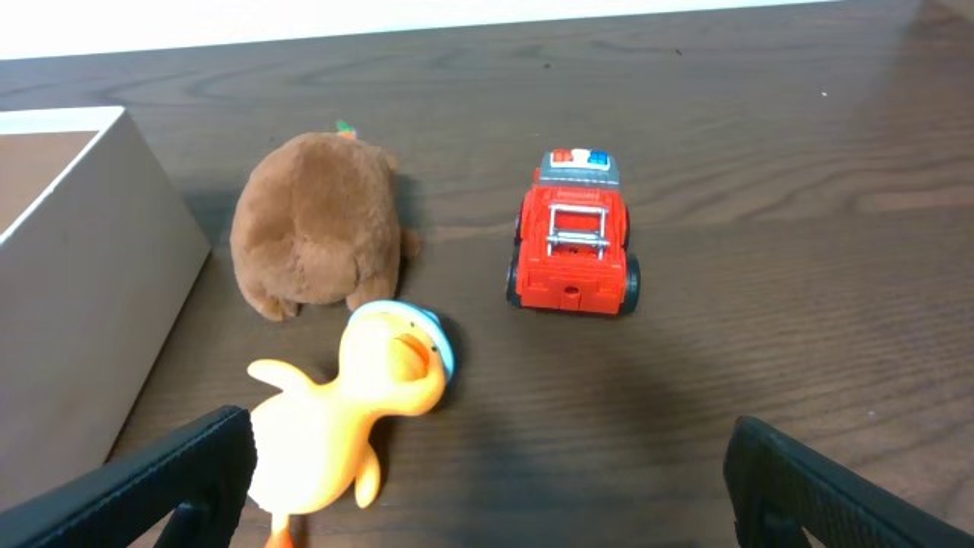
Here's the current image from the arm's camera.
[request] how much distance between gripper fingers and the box at (102, 242)
Measure in meters. Leave out the unit.
[reply] 0.228
